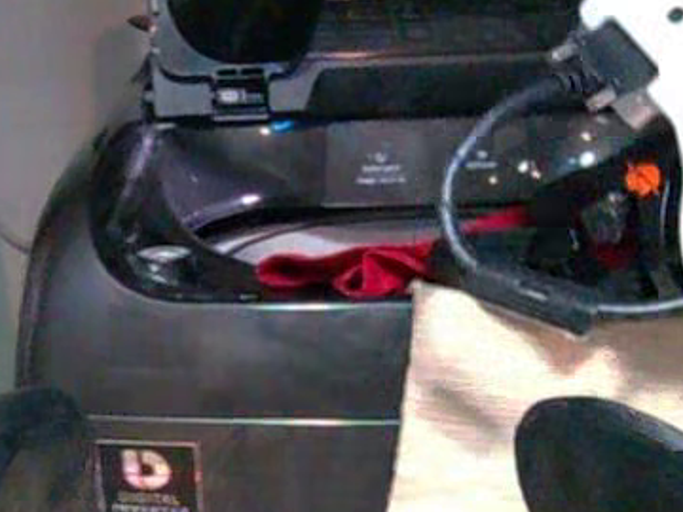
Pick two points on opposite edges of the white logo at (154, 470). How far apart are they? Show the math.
True span ≈ 2.1 cm
Endpoints: (124, 470), (171, 470)
Span in the image = 171 − 124 = 47 px
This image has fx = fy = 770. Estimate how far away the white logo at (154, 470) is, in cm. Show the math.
Depth = focal length × true span / span in the image = 770 × 2.1 / 47 = 34.4 cm
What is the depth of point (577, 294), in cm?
24.7
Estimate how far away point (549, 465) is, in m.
0.096
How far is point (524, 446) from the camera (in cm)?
10.4
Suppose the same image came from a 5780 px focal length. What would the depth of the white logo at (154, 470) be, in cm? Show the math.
Depth = focal length × true span / span in the image = 5780 × 2.1 / 47 = 258.3 cm
